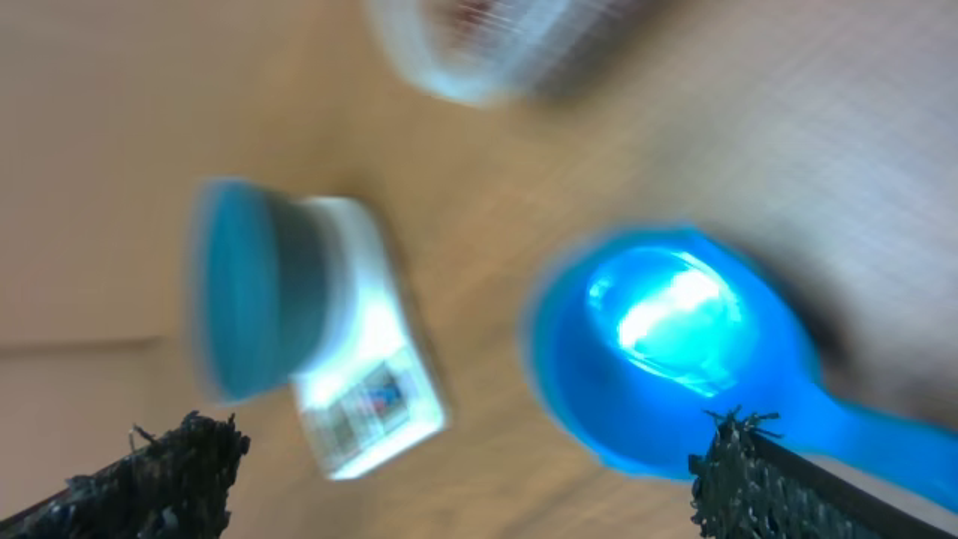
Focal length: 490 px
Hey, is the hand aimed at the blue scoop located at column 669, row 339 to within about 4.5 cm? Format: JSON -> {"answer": false}
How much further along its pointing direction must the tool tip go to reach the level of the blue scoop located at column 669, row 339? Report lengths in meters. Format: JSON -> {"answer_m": 0.100}
